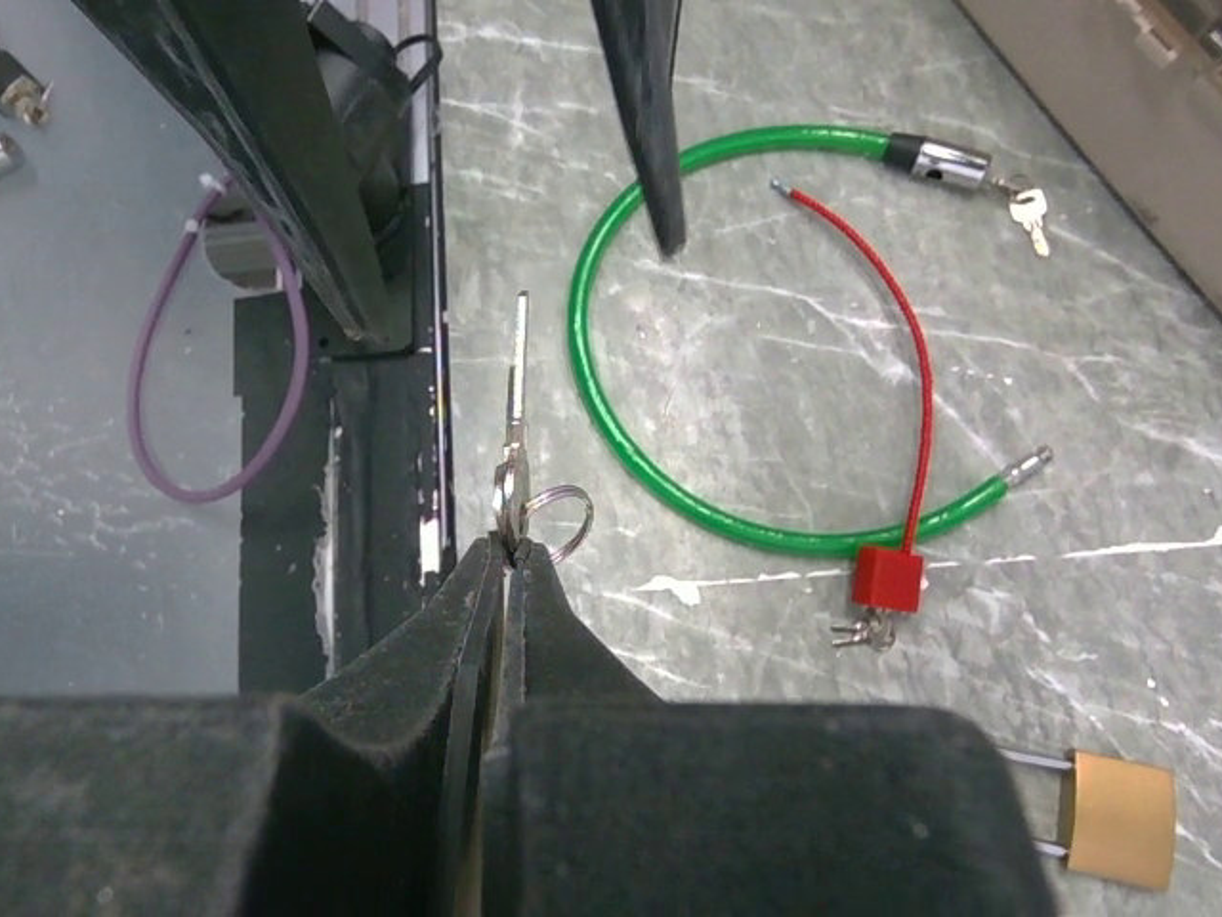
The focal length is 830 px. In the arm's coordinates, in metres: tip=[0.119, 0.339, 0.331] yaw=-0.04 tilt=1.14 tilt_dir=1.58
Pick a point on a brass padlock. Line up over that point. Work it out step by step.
Brass padlock: pixel (1119, 816)
Spot straight below the gripper: (595, 643)
Gap right in the picture ≈ 0.255 m
Gap up in the picture ≈ -0.085 m
Picture right, in the arm's axes = (cos(yaw), sin(yaw)) = (cos(-0.04), sin(-0.04)) = (0.999, -0.040)
Picture up, in the arm's axes = (-sin(yaw), cos(yaw)) = (0.040, 0.999)
Move = gap right · picture right + gap up · picture up = 0.255 · (0.999, -0.040) + (-0.085) · (0.040, 0.999) = (0.251, -0.095) m
Target = tip + move = (0.119, 0.339) + (0.251, -0.095) = (0.370, 0.244) m
Distance to move = √(0.251² + (-0.095)²) = 0.268 m
Lined up before the move (within 0.02 m)? 0.268 ≥ 0.02, so no
